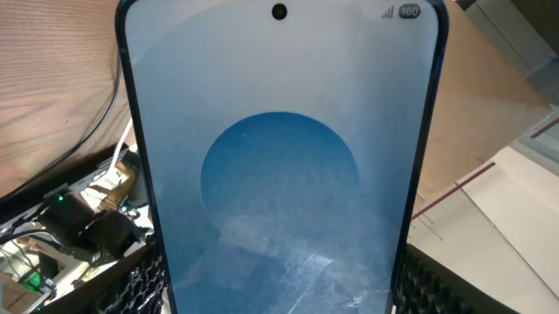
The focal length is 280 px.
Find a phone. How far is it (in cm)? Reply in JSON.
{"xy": [282, 87], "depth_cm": 7.0}
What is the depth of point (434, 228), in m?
3.049
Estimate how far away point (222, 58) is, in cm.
6.8
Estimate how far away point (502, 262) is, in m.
2.126
